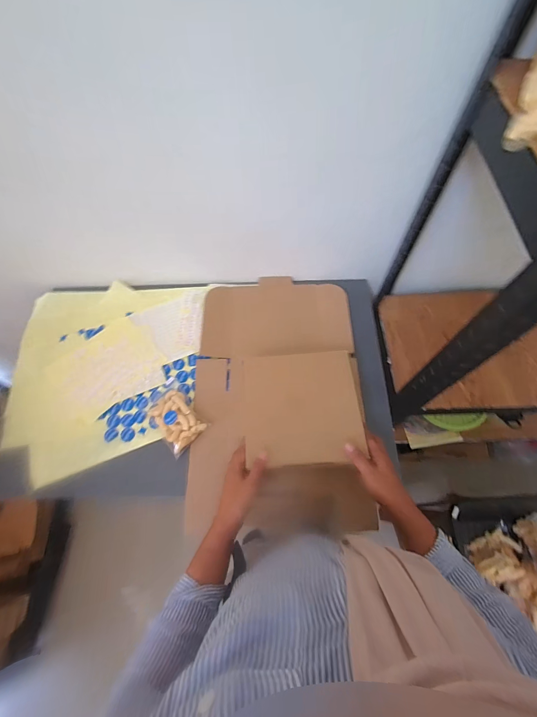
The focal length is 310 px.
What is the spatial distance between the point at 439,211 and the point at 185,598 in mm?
816

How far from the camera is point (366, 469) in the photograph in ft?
1.55

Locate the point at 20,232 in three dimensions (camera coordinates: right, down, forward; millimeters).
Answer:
(-994, -499, 1253)

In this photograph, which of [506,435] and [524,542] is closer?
[524,542]

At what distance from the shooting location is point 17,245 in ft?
4.13

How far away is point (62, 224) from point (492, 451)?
1954 millimetres

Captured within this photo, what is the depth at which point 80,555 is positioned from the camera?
1255 mm

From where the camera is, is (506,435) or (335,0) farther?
(506,435)

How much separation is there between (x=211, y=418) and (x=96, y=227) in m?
1.21

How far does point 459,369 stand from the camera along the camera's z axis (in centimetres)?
47.2

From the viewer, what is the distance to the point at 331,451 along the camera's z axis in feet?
1.97

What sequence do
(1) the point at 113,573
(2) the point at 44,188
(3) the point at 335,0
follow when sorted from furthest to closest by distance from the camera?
(1) the point at 113,573 → (2) the point at 44,188 → (3) the point at 335,0

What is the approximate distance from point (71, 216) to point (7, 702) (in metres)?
1.83

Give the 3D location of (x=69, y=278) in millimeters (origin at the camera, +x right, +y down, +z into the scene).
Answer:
(-928, -370, 1452)

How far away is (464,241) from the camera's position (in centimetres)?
63.8

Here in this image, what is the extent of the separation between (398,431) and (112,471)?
1.22 m

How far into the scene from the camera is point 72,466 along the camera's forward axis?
607 millimetres

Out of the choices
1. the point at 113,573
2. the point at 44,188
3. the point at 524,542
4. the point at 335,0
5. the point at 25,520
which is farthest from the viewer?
the point at 113,573

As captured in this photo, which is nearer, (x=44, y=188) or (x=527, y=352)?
(x=527, y=352)

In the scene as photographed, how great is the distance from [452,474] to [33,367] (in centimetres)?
149.6

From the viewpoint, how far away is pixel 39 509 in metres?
1.13

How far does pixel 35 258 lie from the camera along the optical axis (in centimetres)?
132.9

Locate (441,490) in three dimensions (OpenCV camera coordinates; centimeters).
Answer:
(73.9, 56.6, 131.2)
